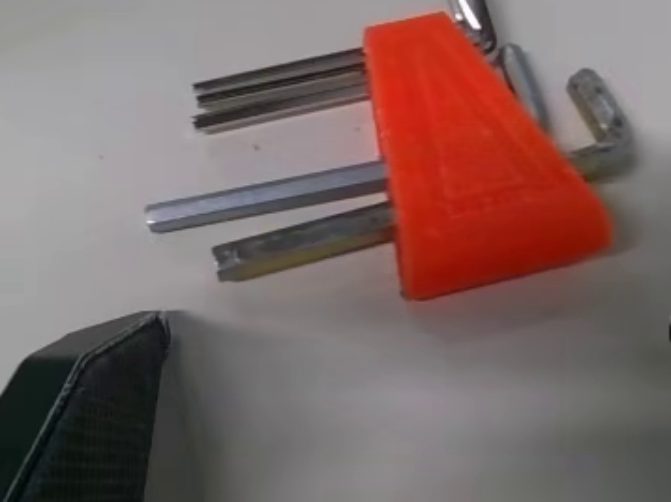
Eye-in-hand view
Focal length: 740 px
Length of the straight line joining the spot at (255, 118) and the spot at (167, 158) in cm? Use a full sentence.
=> The direct distance between the spot at (255, 118) and the spot at (167, 158) works out to 1.5 centimetres.
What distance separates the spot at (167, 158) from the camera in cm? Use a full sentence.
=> In this image, the depth of the spot at (167, 158) is roughly 11.4 centimetres.
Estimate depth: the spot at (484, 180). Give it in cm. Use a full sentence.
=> From the lens, the spot at (484, 180) is about 9.4 centimetres away.
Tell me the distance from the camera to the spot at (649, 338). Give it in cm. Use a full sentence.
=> Measured from the camera, the spot at (649, 338) is 10.0 centimetres away.
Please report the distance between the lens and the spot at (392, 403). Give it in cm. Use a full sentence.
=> From where the picture was taken, the spot at (392, 403) is about 9.8 centimetres away.
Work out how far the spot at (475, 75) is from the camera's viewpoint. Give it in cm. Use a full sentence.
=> From where the picture was taken, the spot at (475, 75) is about 10.3 centimetres away.
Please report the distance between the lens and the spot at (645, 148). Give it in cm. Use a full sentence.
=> From the look of it, the spot at (645, 148) is 11.3 centimetres from the camera.
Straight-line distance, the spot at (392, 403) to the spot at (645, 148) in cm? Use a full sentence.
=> The Euclidean distance from the spot at (392, 403) to the spot at (645, 148) measures 5.5 centimetres.
